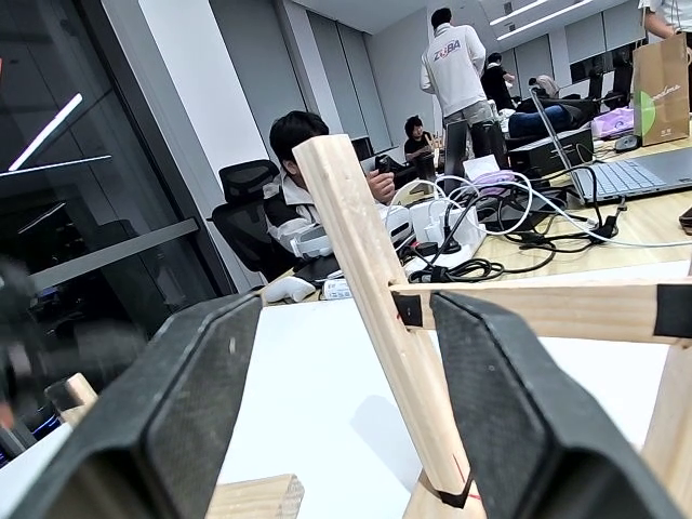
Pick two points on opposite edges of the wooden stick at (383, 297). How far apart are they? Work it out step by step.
Real size: about 21.1 cm
Endpoints: (318, 137), (462, 488)
Apparent size = sqrt((462 - 318)^2 + (488 - 137)^2) = 379 px
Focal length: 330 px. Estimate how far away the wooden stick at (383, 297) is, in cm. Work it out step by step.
Distance = focal length * real size / apparent size = 330 * 21.1 / 379 = 18.4 cm
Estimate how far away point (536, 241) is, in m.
0.556
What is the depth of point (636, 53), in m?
0.917
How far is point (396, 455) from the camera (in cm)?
25.4
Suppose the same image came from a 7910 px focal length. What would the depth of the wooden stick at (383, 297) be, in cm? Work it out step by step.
Distance = focal length * real size / apparent size = 7910 * 21.1 / 379 = 440.4 cm
